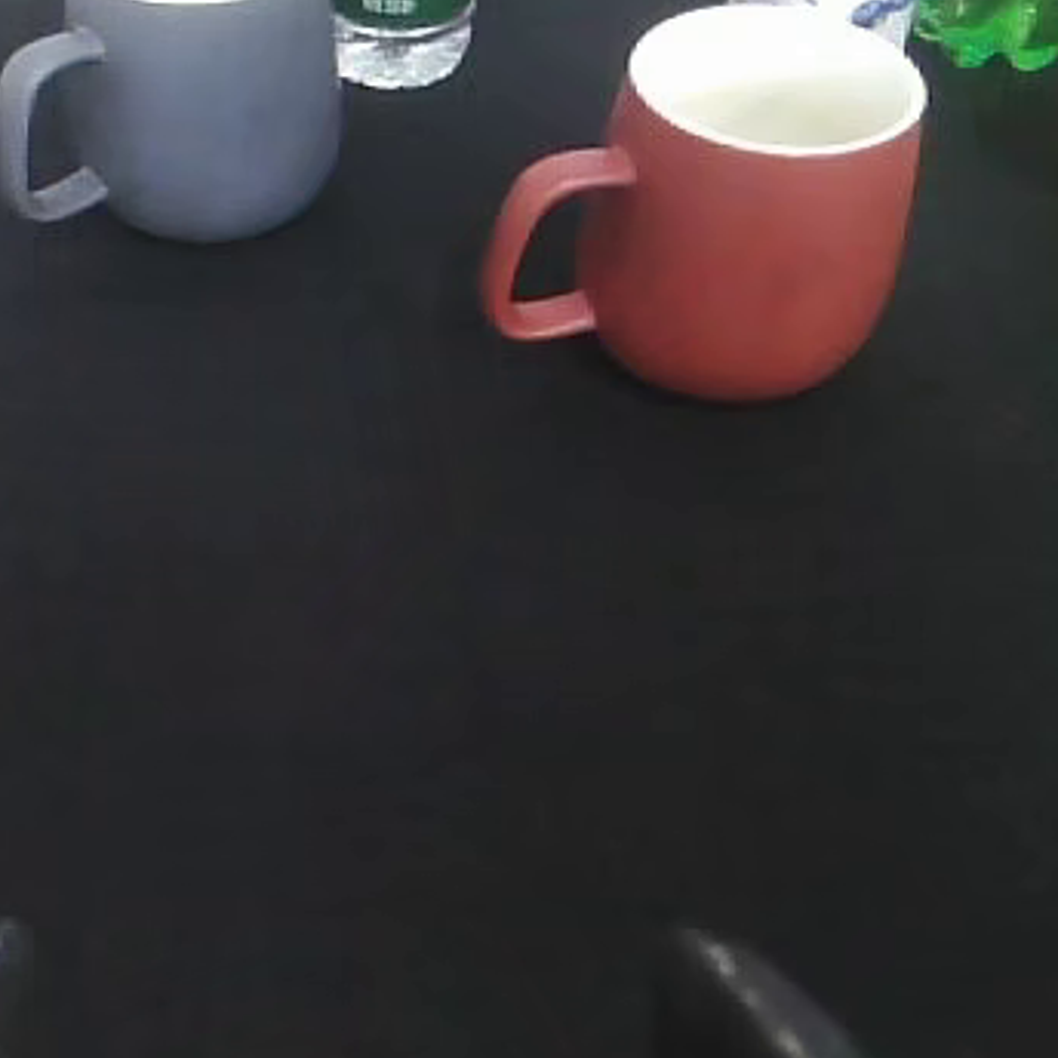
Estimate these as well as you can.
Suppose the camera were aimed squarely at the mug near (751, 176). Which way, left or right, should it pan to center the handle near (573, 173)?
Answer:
left
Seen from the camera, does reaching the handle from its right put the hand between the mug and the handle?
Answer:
yes
